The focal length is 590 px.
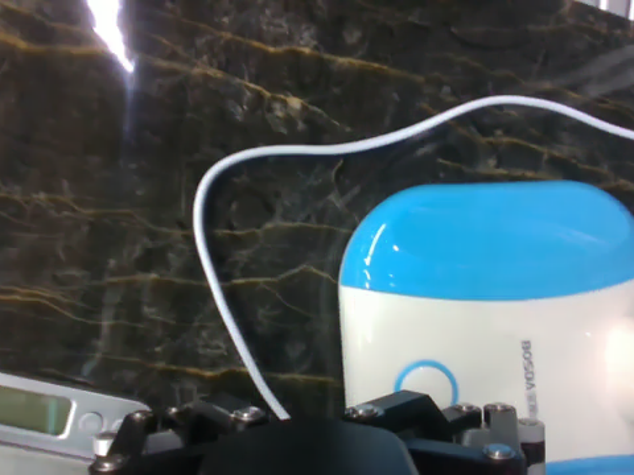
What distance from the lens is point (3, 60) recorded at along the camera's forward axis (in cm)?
24.0

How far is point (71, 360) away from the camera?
0.24 meters

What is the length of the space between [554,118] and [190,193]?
185 mm

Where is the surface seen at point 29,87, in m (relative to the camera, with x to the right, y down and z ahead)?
(-0.116, -0.061, 0.242)

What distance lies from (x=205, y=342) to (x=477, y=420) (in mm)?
130

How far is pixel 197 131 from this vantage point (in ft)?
0.85

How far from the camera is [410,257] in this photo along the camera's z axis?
25.5cm

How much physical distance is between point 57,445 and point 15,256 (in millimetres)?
75

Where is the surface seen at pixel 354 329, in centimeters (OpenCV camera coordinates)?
(1.6, 3.9, 25.3)

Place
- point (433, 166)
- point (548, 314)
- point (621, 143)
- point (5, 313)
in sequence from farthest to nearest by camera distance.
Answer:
point (621, 143)
point (433, 166)
point (548, 314)
point (5, 313)

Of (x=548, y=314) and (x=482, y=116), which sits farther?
(x=482, y=116)

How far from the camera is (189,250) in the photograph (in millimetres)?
255

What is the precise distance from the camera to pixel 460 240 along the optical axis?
259 mm

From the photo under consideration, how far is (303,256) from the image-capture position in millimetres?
266

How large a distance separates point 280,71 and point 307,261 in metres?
0.09

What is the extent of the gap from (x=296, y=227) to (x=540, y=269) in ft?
0.36

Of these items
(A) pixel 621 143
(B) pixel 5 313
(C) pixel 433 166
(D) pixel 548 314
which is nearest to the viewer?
(B) pixel 5 313

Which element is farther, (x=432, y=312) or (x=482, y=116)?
(x=482, y=116)

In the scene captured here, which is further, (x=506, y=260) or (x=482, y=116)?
(x=482, y=116)

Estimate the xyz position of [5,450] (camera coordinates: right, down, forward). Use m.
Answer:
(-0.116, 0.080, 0.225)

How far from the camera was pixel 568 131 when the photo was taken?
11.97 inches

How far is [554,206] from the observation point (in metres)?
0.27

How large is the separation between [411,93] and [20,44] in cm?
17.0
